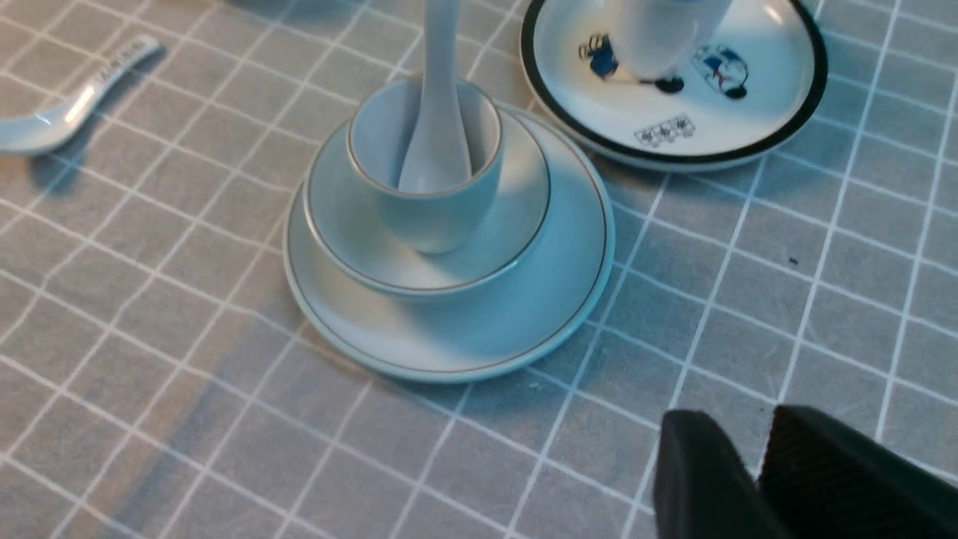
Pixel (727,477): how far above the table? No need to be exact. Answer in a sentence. It's 0.24 meters up.
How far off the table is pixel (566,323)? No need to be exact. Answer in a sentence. It's 0.02 meters up.
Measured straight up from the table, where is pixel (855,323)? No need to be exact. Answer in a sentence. It's 0.00 meters up.
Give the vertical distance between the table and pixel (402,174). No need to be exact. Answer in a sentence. Its height is 0.07 meters.
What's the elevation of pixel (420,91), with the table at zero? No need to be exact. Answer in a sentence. It's 0.09 meters up.
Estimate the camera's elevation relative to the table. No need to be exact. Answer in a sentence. The camera is at 0.34 meters.
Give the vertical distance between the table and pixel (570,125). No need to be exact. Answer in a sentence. It's 0.02 meters up.
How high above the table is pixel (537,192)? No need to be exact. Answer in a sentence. Its height is 0.05 meters.
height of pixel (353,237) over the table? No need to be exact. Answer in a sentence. It's 0.03 meters up.
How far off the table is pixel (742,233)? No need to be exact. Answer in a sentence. It's 0.00 meters up.
